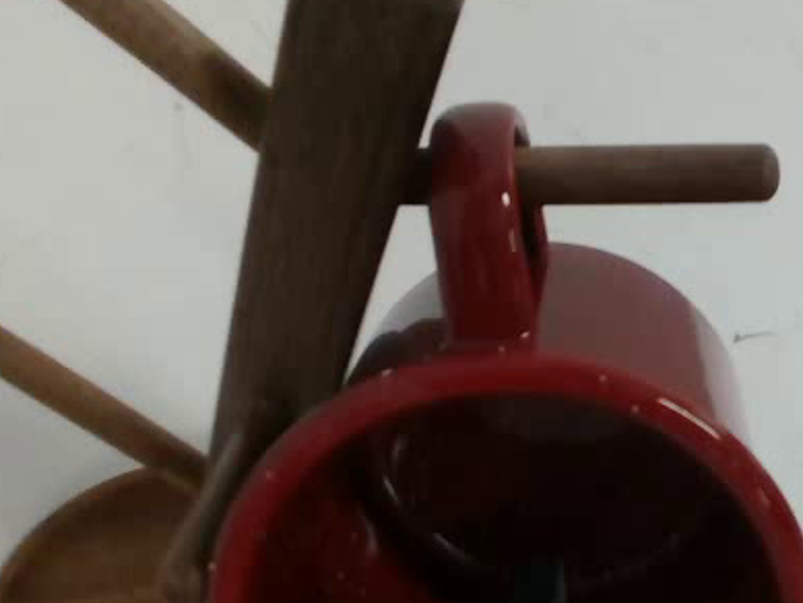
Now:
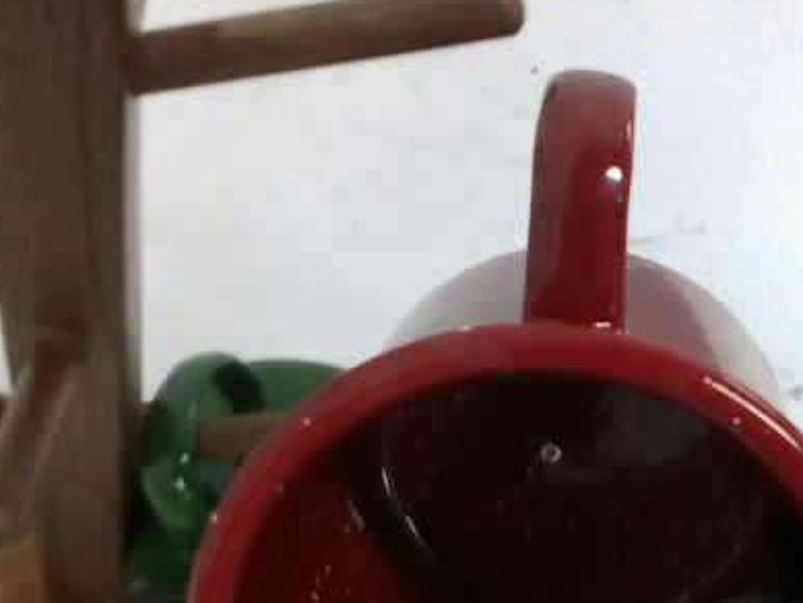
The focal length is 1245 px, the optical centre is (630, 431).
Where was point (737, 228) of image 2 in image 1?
out of view
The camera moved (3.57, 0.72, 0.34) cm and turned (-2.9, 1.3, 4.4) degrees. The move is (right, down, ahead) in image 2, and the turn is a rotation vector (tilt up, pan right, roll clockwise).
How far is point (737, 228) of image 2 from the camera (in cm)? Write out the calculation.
Same point in image 1: out of view, so can't triangulate
Depth ~ 58.0 cm
